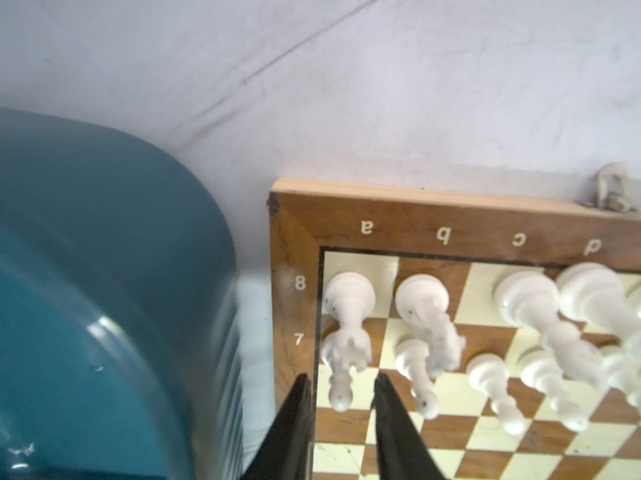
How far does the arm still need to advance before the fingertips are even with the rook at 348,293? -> ~11 millimeters
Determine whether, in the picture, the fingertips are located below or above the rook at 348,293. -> Below
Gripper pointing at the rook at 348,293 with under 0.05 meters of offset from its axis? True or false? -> True
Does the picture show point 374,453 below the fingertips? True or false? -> True
